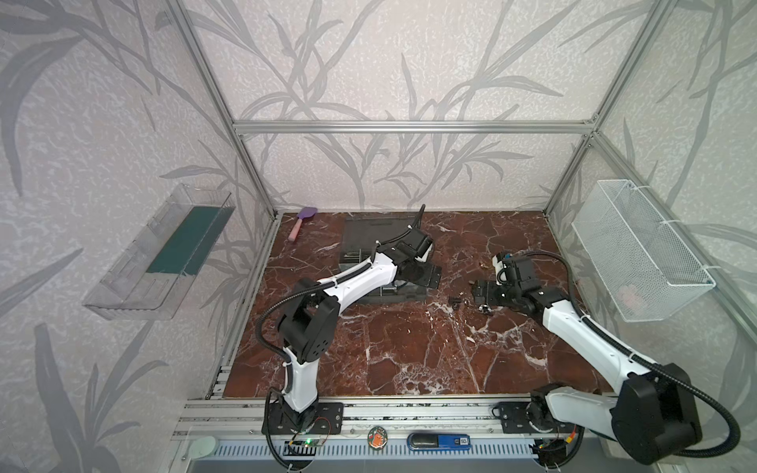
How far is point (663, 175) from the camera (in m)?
0.749
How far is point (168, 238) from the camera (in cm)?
72.2
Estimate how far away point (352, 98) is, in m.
0.916
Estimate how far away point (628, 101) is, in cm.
85.7
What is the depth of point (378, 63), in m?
0.842
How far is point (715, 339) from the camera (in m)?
0.627
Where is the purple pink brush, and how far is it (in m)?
(307, 211), 1.255 m
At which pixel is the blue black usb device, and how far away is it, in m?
(419, 440), 0.673 m
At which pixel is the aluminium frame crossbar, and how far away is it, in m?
(562, 127), 0.965 m
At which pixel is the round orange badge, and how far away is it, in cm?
(378, 436), 72.2 cm
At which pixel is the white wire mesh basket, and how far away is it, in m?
(640, 280), 0.787 m
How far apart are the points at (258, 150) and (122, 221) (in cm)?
52.6
